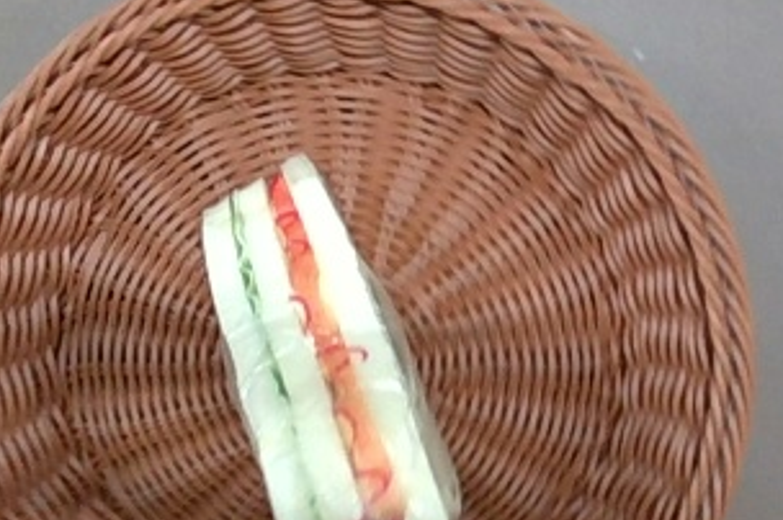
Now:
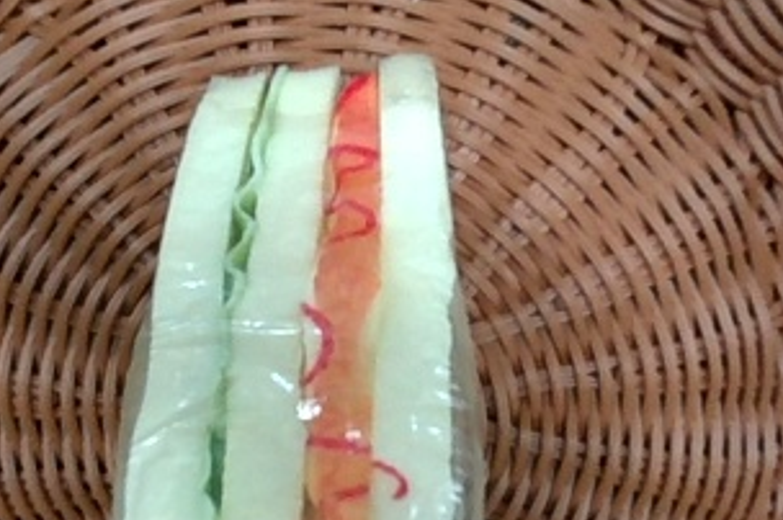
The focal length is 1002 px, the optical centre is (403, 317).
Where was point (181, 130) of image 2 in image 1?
[198, 244]
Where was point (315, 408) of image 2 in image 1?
[313, 339]
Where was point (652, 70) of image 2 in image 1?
[428, 102]
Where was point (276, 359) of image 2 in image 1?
[288, 325]
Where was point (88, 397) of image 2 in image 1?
[211, 407]
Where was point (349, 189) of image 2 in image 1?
[288, 235]
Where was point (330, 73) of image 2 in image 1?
[259, 183]
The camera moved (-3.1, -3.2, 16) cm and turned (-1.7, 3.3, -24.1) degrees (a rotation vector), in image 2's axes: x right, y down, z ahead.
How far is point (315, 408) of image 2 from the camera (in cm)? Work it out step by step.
Match in image 1: (313, 339)
Lens distortion: small
Corrected for the turn = (313, 339) rotated by (1.7, -3.3, 24.1) degrees = (261, 259)
Shift in y = 259 - 408 = -149 px
Pixels from centre = 259 - 317 = -58 px
Depth = (focal length * move down - pixels from centre * move ahead) / shift = (1002 * (-3.2) - (-58) * 16) / (-149) = (-3206.4 - (-928)) / (-149) = -2278.4 / (-149) = 15.3 cm
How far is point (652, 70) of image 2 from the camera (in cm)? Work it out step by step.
Match in image 1: (428, 102)
Lens distortion: small
Corrected for the turn = (428, 102) rotated by (1.7, -3.3, 24.1) degrees = (464, 89)
Shift in x = 464 - 652 = -188 px
Pixels from centre = 464 - 403 = 61 px
Depth = (focal length * move right - pixels from centre * move ahead) / shift = (1002 * (-3.1) - 61 * 16) / (-188) = (-3106.2 - 976) / (-188) = -4082.2 / (-188) = 21.7 cm
